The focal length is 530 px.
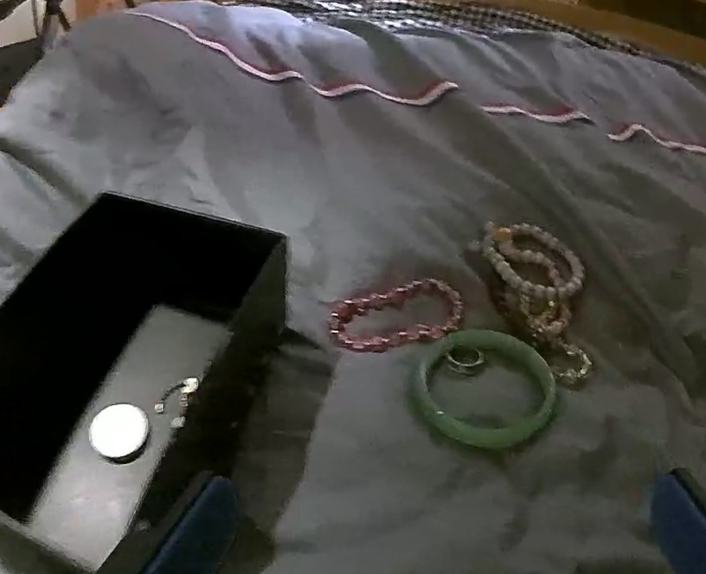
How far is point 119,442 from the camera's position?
0.232 meters

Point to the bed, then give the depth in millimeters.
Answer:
(625, 209), 348 millimeters

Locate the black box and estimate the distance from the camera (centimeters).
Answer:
(20, 347), 21.9 centimeters

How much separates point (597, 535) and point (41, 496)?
25.8 cm

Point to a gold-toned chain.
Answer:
(569, 362)

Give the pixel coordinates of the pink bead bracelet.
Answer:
[395,316]

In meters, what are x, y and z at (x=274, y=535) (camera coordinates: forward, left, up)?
(0.207, 0.036, -0.103)

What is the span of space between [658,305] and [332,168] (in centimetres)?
24.1

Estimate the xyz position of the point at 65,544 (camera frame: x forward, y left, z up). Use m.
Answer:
(0.195, 0.135, -0.109)

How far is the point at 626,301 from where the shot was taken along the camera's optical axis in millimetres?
297

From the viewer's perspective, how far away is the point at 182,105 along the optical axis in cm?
37.2

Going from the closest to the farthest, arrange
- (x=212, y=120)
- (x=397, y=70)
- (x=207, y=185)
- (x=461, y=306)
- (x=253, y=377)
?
(x=253, y=377), (x=461, y=306), (x=207, y=185), (x=212, y=120), (x=397, y=70)

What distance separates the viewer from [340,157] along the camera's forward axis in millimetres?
389

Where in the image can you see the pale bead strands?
(535,269)

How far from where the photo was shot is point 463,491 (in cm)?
22.0

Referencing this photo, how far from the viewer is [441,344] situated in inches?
11.10

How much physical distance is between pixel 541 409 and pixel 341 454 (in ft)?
0.329

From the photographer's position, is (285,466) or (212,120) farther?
(212,120)

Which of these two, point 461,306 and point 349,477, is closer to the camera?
point 349,477

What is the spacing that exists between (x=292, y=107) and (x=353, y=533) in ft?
1.129

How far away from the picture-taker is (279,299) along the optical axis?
0.266m

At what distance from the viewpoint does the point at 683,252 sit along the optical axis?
1.033 feet

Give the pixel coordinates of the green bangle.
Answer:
(486, 390)
